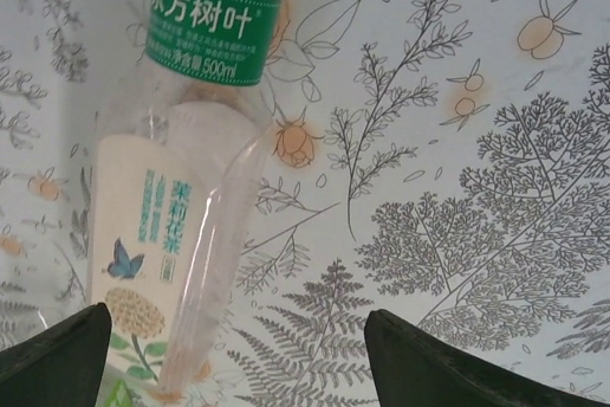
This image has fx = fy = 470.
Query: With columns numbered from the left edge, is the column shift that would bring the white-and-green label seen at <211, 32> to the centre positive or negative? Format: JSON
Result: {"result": "positive"}
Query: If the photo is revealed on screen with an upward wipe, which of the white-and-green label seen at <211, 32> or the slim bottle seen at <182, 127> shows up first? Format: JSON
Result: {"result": "the slim bottle"}
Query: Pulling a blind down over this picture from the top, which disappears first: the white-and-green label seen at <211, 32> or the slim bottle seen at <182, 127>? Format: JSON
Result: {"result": "the white-and-green label"}
